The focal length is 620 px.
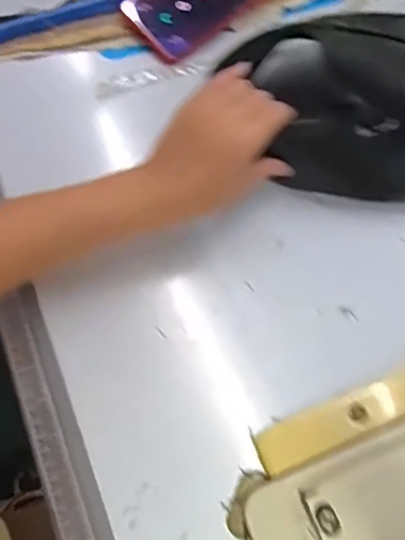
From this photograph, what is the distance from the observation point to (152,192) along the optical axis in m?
0.445

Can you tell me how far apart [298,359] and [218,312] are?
0.225ft

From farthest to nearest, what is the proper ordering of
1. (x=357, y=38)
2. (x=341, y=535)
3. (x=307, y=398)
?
(x=357, y=38) > (x=307, y=398) > (x=341, y=535)

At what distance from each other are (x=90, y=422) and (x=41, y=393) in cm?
4.6

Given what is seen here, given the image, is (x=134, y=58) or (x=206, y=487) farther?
(x=134, y=58)

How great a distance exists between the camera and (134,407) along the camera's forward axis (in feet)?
1.472

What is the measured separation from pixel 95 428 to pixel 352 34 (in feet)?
1.270

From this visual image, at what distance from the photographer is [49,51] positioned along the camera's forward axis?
57.0 centimetres

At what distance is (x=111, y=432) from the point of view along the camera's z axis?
438 mm

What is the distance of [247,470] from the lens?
1.436 feet

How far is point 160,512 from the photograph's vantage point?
0.421 meters

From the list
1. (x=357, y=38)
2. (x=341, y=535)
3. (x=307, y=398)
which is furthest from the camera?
(x=357, y=38)

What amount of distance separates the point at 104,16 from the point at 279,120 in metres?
0.242

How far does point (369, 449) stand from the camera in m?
0.439

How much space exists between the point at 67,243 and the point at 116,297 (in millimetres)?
57

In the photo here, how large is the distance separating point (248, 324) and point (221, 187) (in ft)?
0.357

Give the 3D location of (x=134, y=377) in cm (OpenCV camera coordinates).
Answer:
(-4.9, 7.7, 45.6)

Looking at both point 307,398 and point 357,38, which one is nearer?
point 307,398

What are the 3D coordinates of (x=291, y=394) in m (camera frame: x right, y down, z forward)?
(0.064, 0.090, 0.470)

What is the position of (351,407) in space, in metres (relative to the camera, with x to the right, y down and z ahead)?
(0.103, 0.095, 0.450)

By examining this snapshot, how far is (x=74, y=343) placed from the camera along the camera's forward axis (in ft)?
1.465

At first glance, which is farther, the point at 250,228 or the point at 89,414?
the point at 250,228

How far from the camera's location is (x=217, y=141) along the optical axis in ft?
1.457
